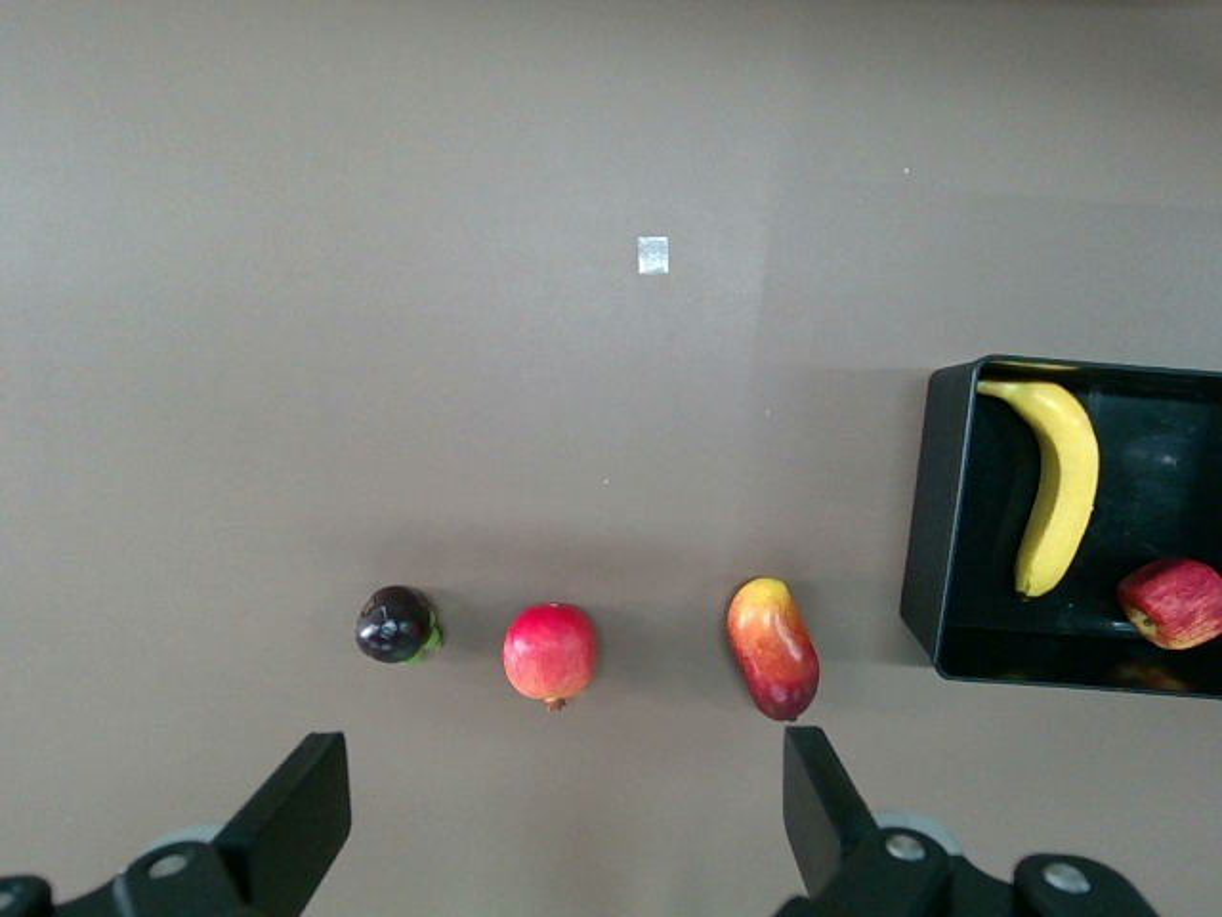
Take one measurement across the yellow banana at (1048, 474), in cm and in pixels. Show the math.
Physical size ~ 15.7 cm
Opposite edges: (1031, 381), (1067, 568)
Size in pixels = sqrt((1067 - 1031)**2 + (568 - 381)**2) = 190 px
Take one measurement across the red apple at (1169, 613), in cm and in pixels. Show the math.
Physical size ~ 7.2 cm
Opposite edges: (1169, 558), (1169, 648)
Size in pixels = 648 - 558 = 90 px
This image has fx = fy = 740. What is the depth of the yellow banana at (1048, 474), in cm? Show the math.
Distance from the camera = focal length * physical size / size in pixels = 740 * 15.7 / 190 = 61.1 cm
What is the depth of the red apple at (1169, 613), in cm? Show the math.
Distance from the camera = focal length * physical size / size in pixels = 740 * 7.2 / 90 = 59.2 cm
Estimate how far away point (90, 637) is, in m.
0.66
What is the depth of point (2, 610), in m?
0.65
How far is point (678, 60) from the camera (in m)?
0.59
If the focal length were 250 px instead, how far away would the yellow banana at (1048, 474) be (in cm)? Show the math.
Distance from the camera = focal length * physical size / size in pixels = 250 * 15.7 / 190 = 20.7 cm
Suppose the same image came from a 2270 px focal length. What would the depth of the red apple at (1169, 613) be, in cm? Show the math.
Distance from the camera = focal length * physical size / size in pixels = 2270 * 7.2 / 90 = 181.6 cm
